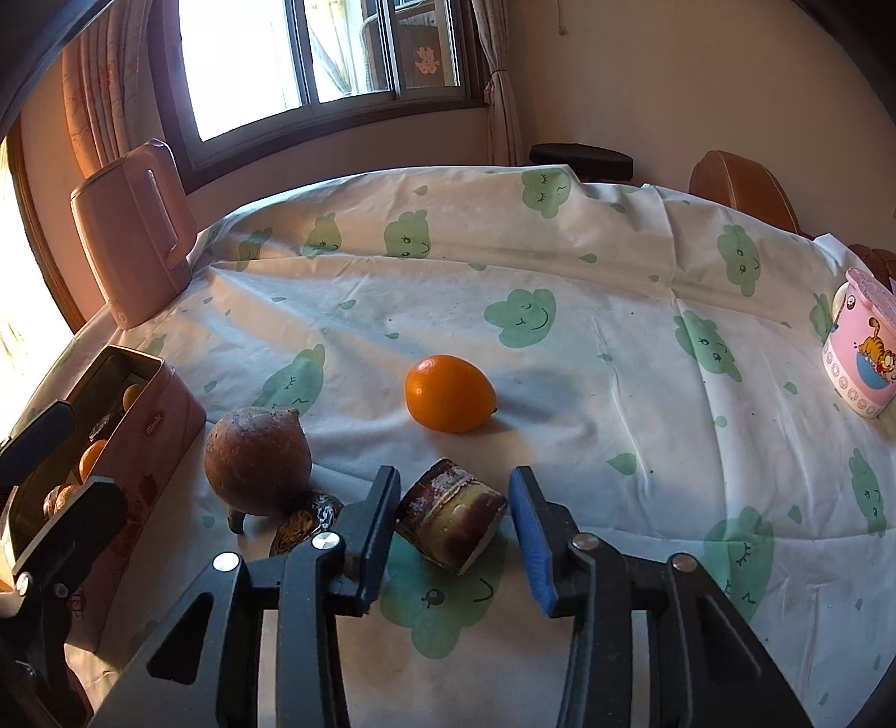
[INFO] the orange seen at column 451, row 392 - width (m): 0.040
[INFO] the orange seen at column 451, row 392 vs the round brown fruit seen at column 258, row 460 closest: round brown fruit
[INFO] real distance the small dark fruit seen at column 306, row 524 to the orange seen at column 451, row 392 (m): 0.077
